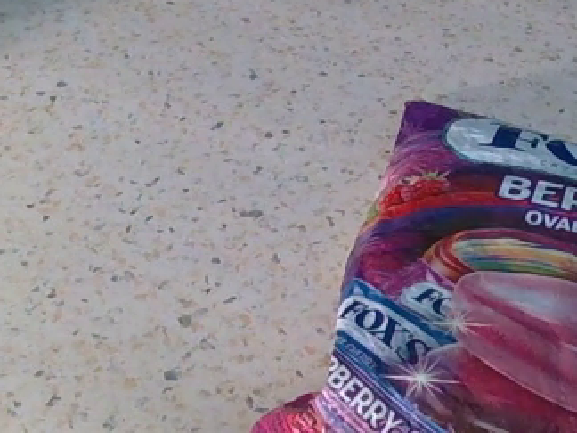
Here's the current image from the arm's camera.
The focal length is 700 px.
How far forward must the end effector still travel before its fingertips draw level with the purple candy bag located at column 567, row 337? In cm, please. Digits only.
5.0
To grab the purple candy bag located at column 567, row 337, do I steer left or right?
right
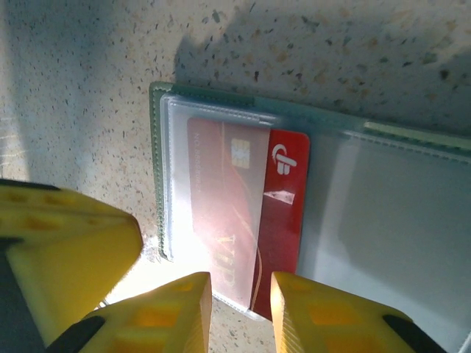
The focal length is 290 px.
How far forward must the end effector still travel before its fingertips draw level with the red credit card? In cm, please. Digits only.
2.2
To grab the red credit card, do I steer left or right?
right
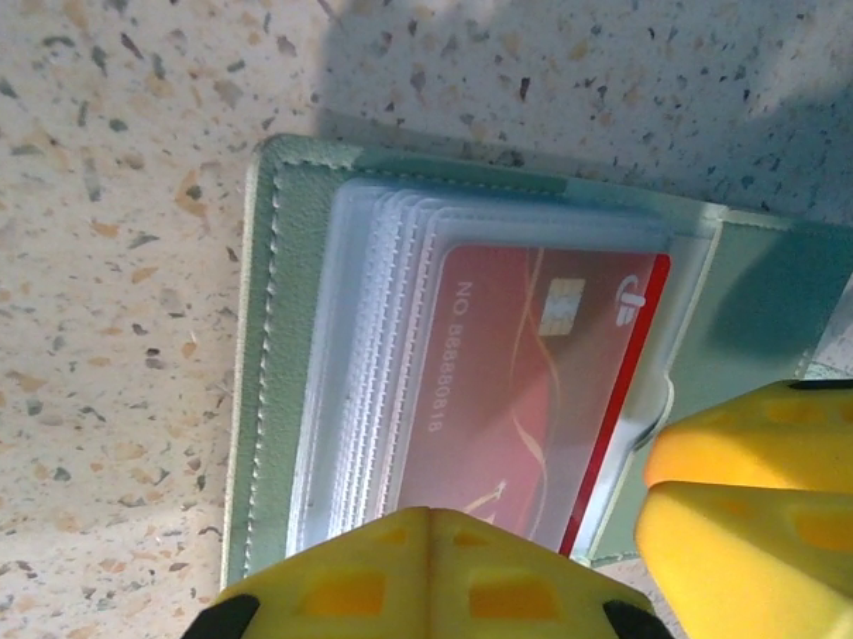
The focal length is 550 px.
How far forward must the end effector still travel before its fingertips draw level with the red credit card located at column 535, row 382? In cm, please. Digits only.
2.0
To grab the red credit card located at column 535, row 382, do I steer left or right?
right
